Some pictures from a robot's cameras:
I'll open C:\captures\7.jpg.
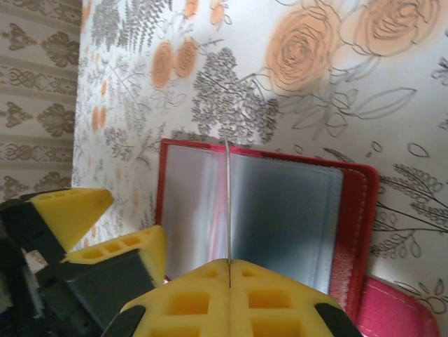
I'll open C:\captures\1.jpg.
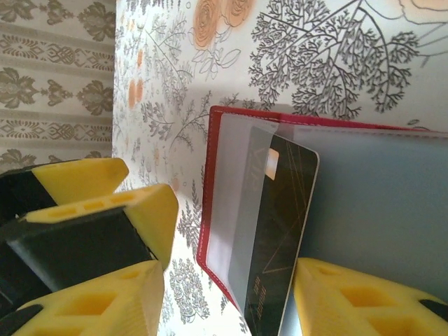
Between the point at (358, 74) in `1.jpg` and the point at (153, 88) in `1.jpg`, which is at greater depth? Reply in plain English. Measured from the camera, the farther of the point at (358, 74) in `1.jpg` and the point at (153, 88) in `1.jpg` is the point at (153, 88) in `1.jpg`.
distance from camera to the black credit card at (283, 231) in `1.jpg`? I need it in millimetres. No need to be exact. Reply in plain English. Looking through the camera, the black credit card at (283, 231) in `1.jpg` is about 101 mm away.
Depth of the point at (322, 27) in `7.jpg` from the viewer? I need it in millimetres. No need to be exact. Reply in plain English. Looking through the camera, the point at (322, 27) in `7.jpg` is about 119 mm away.
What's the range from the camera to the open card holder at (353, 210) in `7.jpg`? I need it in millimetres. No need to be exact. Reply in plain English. The open card holder at (353, 210) in `7.jpg` is at a depth of 103 mm.
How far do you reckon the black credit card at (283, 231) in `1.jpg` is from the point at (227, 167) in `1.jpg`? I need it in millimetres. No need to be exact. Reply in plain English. A string stretched from the black credit card at (283, 231) in `1.jpg` to the point at (227, 167) in `1.jpg` would measure 56 mm.
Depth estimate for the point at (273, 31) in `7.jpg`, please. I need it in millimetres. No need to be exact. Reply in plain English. From the lens, the point at (273, 31) in `7.jpg` is about 141 mm away.
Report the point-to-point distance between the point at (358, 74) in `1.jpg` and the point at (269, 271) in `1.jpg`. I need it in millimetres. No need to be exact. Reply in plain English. From the point at (358, 74) in `1.jpg` to the point at (269, 271) in `1.jpg` it is 80 mm.
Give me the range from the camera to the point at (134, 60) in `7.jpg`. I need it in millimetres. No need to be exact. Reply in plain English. The depth of the point at (134, 60) in `7.jpg` is 290 mm.
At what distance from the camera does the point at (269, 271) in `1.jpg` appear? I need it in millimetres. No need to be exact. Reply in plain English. By my estimate, the point at (269, 271) in `1.jpg` is 109 mm from the camera.
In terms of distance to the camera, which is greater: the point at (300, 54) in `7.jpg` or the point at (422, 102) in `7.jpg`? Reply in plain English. For the point at (300, 54) in `7.jpg` versus the point at (422, 102) in `7.jpg`, the deeper object is the point at (300, 54) in `7.jpg`.
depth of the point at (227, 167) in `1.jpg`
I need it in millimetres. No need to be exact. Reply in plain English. From where the picture was taken, the point at (227, 167) in `1.jpg` is about 147 mm away.
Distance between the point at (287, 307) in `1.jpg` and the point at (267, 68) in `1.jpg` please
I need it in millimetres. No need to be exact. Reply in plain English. The real-world distance between the point at (287, 307) in `1.jpg` and the point at (267, 68) in `1.jpg` is approximately 105 mm.
